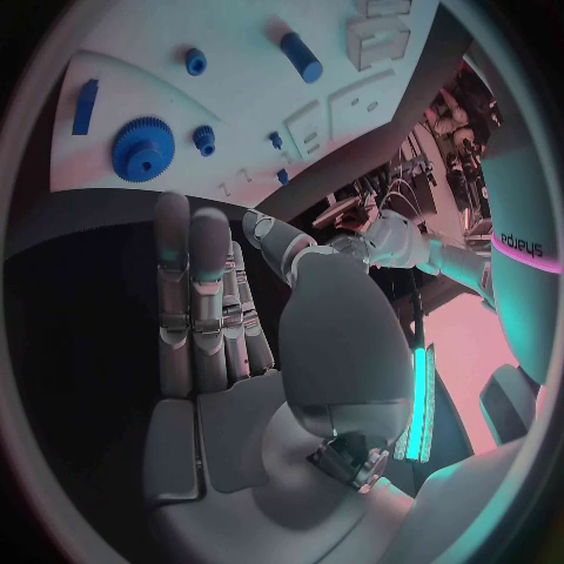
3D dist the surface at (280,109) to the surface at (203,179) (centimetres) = 13.0
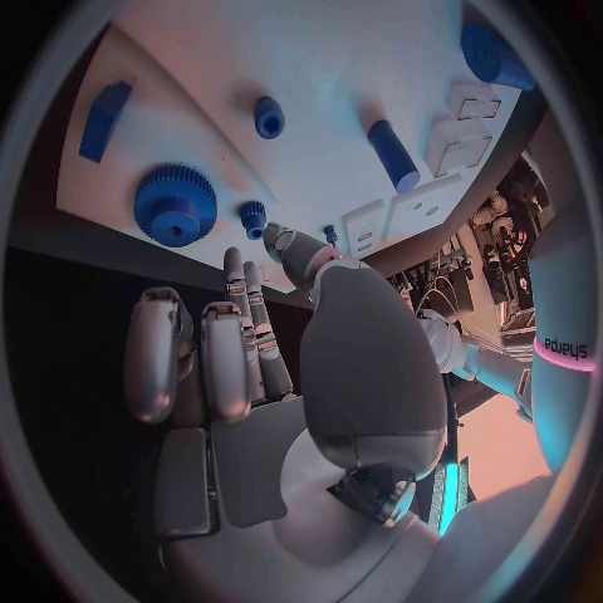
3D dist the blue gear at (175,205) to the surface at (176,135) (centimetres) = 3.5
